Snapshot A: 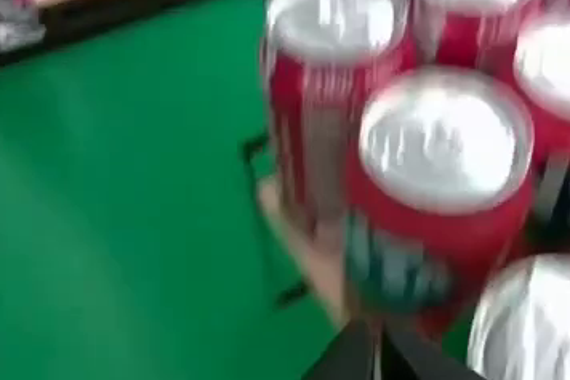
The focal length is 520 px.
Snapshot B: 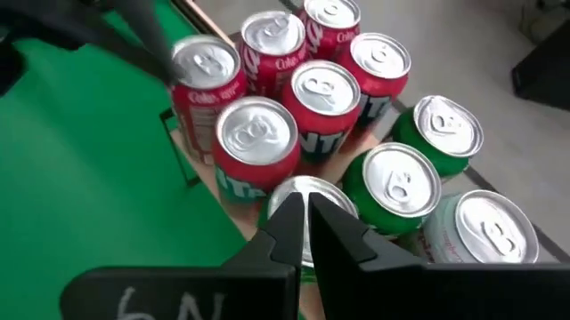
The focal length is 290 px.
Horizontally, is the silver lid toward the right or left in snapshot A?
right
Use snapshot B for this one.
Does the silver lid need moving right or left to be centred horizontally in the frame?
left
